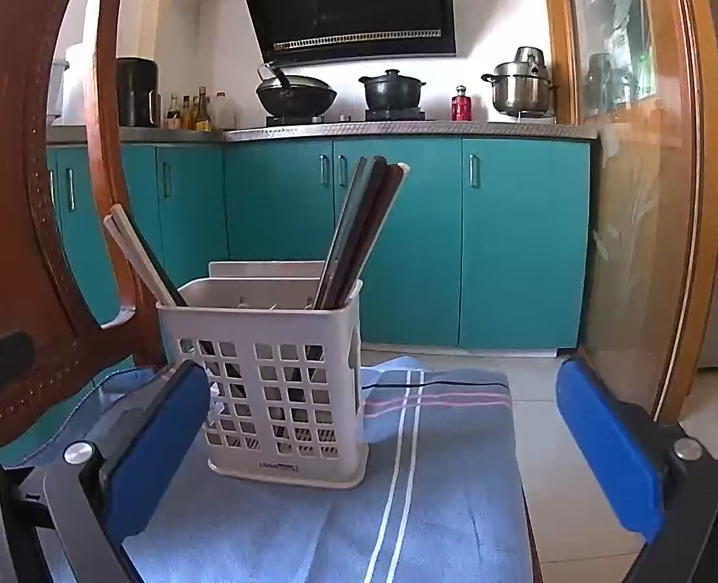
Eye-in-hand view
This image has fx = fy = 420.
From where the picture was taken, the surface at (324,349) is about 267 mm away.
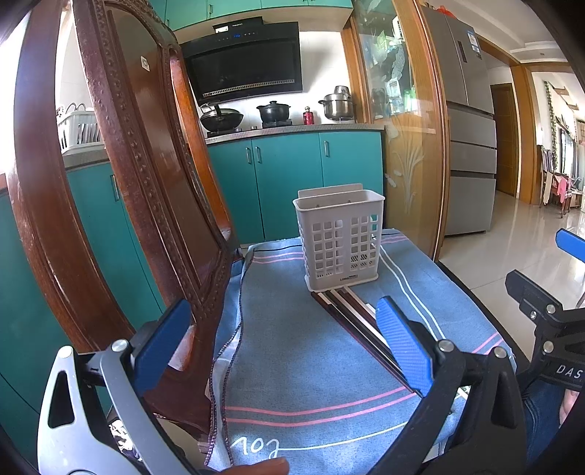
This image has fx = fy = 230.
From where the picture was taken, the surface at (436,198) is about 835 mm away.
